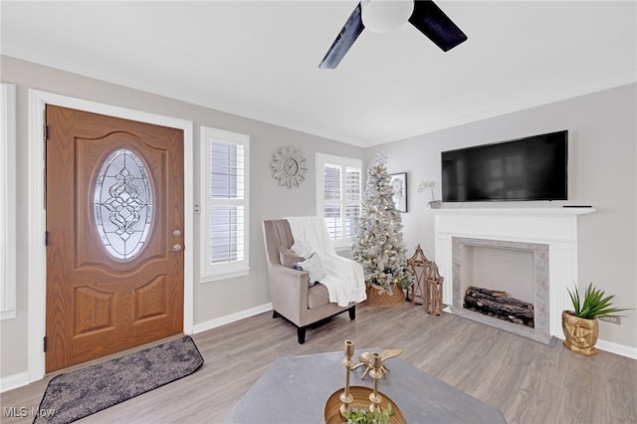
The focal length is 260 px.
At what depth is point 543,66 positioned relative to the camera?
224cm

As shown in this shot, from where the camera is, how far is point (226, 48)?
2.00 meters

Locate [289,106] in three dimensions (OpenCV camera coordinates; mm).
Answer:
(-354, -1265, 3104)

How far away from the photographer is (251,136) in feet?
10.7

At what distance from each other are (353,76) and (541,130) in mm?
2189

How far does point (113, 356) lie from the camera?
2332 millimetres

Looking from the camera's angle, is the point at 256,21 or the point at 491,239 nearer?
the point at 256,21

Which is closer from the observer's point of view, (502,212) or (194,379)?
(194,379)

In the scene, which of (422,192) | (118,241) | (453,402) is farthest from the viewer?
(422,192)

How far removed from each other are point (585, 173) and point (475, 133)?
1.18 m

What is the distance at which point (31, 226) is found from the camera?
201 centimetres

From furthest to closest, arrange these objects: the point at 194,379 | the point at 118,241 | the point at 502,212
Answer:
the point at 502,212
the point at 118,241
the point at 194,379

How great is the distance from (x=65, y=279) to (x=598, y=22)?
14.5 feet

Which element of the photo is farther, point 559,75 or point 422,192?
point 422,192

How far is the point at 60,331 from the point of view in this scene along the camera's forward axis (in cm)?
214

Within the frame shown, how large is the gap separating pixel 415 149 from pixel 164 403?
13.4ft

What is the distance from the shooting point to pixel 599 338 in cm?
249

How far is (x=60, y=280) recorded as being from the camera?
2137 millimetres

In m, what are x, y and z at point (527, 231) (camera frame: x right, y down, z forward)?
(2.31, 0.21, 2.85)

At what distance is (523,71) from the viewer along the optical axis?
2316mm

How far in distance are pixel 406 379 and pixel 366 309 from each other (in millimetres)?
2320

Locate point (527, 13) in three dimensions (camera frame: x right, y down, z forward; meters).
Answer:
(1.32, -1.26, 1.63)

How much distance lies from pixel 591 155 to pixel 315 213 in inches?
124
